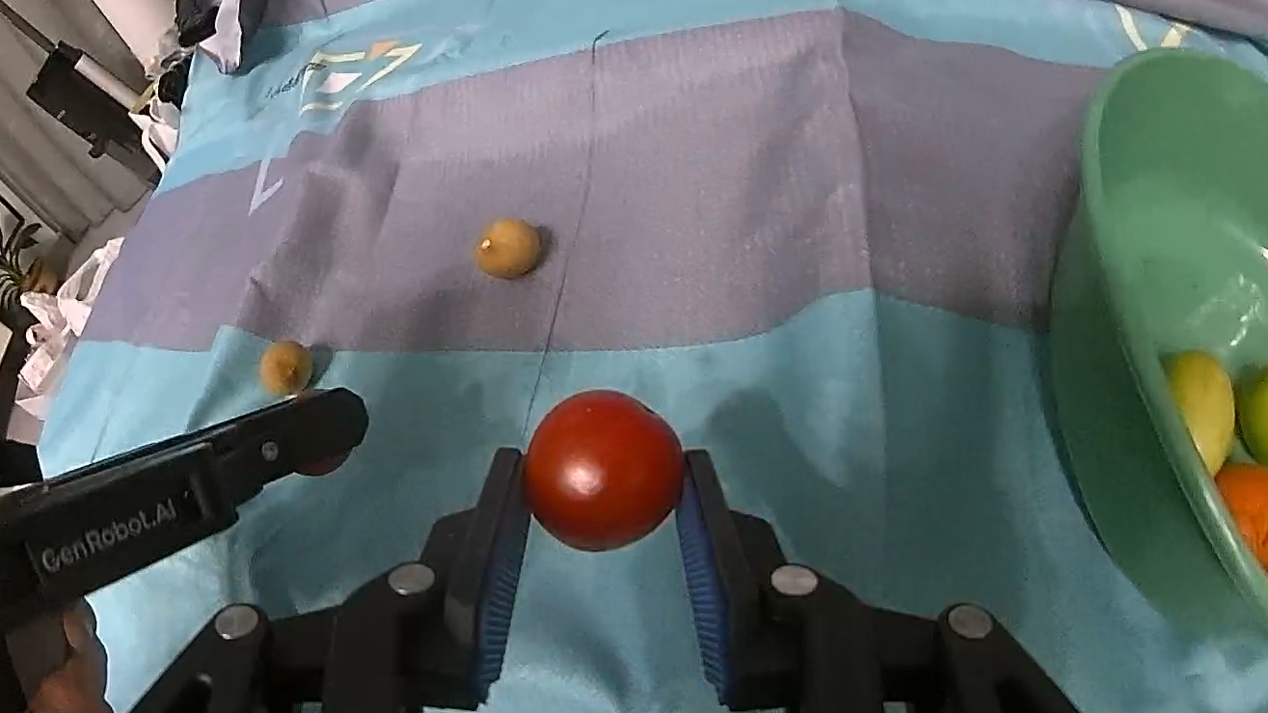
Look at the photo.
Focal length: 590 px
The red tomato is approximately 0.03 meters in width.
